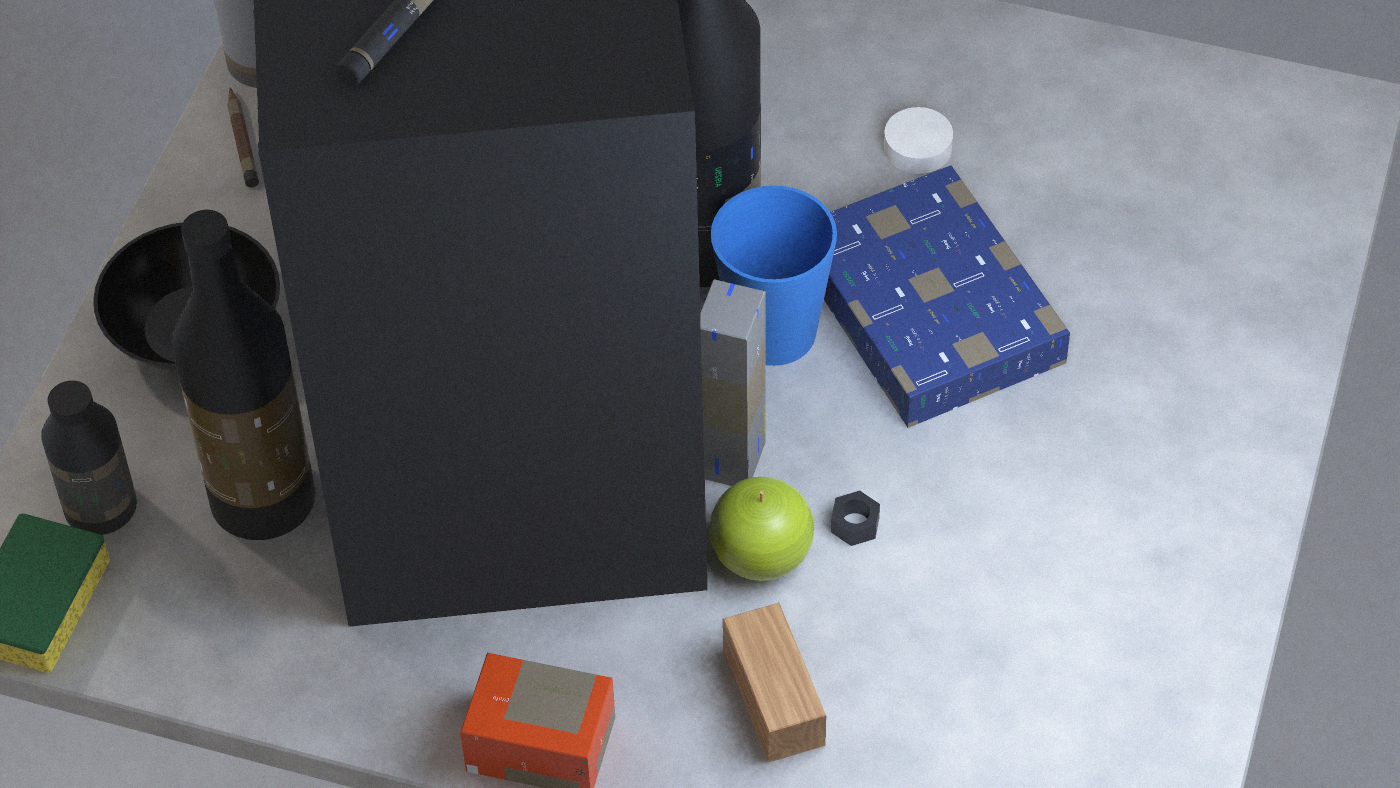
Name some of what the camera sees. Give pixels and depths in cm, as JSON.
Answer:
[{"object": "block", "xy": [774, 682], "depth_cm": 218.0}, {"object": "pencil", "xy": [242, 141], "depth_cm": 252.0}]

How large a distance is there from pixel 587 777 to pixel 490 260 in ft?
1.281

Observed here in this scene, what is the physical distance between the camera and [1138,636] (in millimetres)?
2245

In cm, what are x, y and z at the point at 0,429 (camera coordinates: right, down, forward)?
(-72.5, 3.7, 336.3)

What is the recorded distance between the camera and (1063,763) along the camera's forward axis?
218.6 centimetres

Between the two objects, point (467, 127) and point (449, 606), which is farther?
point (449, 606)

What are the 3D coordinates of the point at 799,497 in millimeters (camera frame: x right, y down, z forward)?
(69, 72, 2252)

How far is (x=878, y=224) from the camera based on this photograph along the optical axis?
2.422 meters

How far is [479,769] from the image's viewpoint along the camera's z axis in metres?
2.182

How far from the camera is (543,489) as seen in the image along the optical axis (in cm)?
215.6

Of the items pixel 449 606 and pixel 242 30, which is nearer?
pixel 449 606

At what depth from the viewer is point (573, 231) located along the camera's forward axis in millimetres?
1948

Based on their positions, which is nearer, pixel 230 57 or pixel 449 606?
pixel 449 606

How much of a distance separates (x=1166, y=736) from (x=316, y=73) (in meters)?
0.746

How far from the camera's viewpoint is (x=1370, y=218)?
246.7 centimetres

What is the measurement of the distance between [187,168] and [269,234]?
0.097 metres

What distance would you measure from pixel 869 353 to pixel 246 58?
0.558 metres

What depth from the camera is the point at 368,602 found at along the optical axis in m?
2.240
